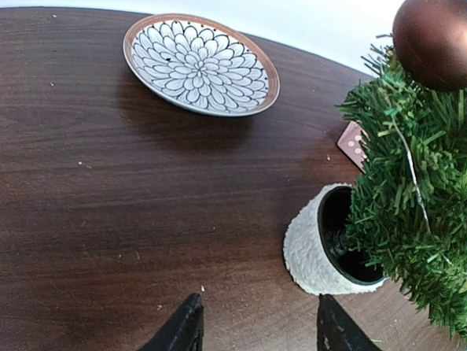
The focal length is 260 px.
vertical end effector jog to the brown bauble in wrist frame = up: 0.10 m
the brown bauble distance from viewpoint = 0.07 m
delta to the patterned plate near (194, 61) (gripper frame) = left: 0.09 m, up: 0.08 m, forward: 0.29 m
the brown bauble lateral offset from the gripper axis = right: 0.07 m
